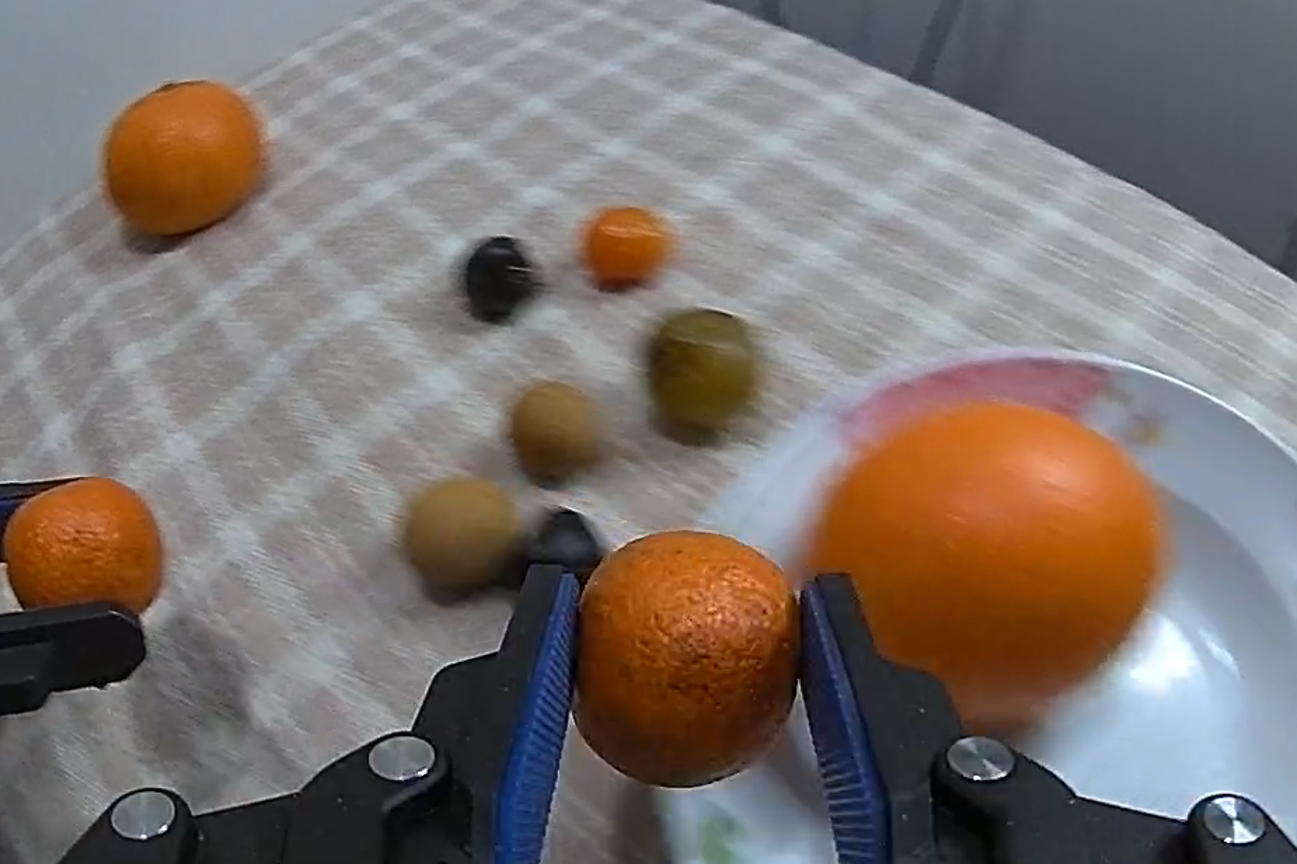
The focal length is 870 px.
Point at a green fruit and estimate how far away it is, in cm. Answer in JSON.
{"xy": [698, 355], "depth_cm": 22.4}
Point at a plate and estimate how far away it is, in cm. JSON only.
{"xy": [1259, 678], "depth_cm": 16.6}
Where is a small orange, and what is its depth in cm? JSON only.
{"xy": [76, 544], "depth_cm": 13.5}
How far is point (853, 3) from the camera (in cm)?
53.3
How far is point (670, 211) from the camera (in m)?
0.301
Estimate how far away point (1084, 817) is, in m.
0.068
